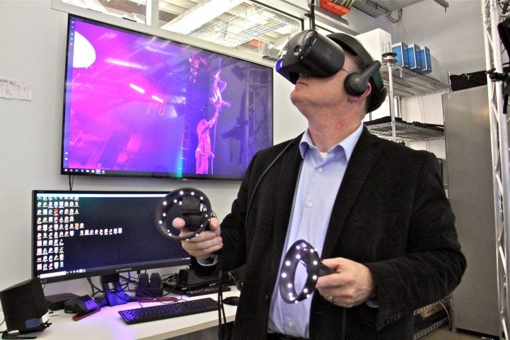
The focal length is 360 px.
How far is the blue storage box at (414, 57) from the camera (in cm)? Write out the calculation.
Edge pixels: (413, 43), (414, 70)
Physical size ≈ 27.0 cm
Size in pixels = √((414 − 413)² + (70 − 43)²) = 27 px
Depth = focal length × physical size / size in pixels = 360 × 27.0 / 27 = 360.0 cm
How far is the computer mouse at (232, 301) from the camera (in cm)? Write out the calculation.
Edge pixels: (223, 299), (238, 301)
Physical size ≈ 8.1 cm
Size in pixels = √((238 − 223)² + (301 − 299)²) = 15 px
Depth = focal length × physical size / size in pixels = 360 × 8.1 / 15 = 194.4 cm
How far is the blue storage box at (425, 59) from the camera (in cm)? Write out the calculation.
Edge pixels: (424, 45), (426, 73)
Physical size ≈ 29.1 cm
Size in pixels = √((426 − 424)² + (73 − 45)²) = 28 px
Depth = focal length × physical size / size in pixels = 360 × 29.1 / 28 = 374.1 cm
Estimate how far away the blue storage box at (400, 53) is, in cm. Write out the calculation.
Edge pixels: (400, 42), (402, 67)
Physical size ≈ 25.5 cm
Size in pixels = √((402 − 400)² + (67 − 42)²) = 25 px
Depth = focal length × physical size / size in pixels = 360 × 25.5 / 25 = 367.2 cm
